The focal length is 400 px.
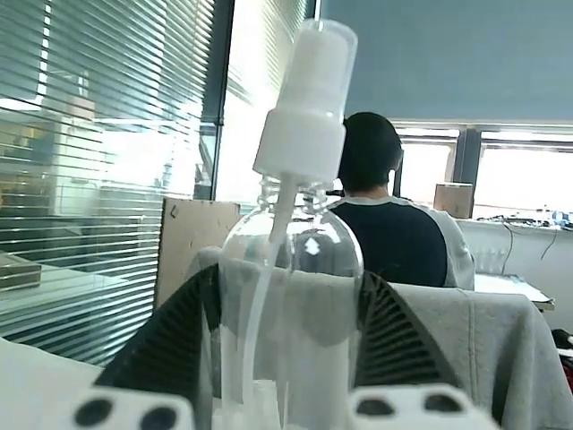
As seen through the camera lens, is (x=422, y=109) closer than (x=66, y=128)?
No

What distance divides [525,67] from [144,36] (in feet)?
5.89

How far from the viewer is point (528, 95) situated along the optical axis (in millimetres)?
2013

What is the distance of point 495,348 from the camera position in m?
0.47

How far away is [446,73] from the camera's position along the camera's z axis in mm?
2155

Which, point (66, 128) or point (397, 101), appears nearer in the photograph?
point (66, 128)

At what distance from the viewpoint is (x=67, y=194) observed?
1.04m

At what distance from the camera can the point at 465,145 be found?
2305 mm

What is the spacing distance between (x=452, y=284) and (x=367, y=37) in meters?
1.82

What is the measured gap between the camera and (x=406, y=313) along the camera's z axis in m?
0.10

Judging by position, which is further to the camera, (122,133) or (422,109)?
(422,109)

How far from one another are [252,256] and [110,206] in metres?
1.17

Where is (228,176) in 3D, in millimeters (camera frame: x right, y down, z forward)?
(-278, -163, 1721)

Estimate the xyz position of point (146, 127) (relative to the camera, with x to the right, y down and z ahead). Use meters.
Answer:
(-0.461, -0.273, 1.264)

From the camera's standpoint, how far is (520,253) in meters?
2.08

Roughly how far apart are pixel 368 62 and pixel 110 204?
172.1 cm

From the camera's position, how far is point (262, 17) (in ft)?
6.11

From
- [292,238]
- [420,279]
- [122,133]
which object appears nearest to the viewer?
[292,238]

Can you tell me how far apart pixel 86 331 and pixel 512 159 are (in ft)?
7.17

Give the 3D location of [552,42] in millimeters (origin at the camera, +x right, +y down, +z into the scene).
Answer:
(1264, -842, 1964)

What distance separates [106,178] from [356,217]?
710 millimetres

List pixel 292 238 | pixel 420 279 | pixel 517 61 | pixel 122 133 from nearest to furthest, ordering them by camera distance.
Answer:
pixel 292 238 < pixel 420 279 < pixel 122 133 < pixel 517 61

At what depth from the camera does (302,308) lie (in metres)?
0.11
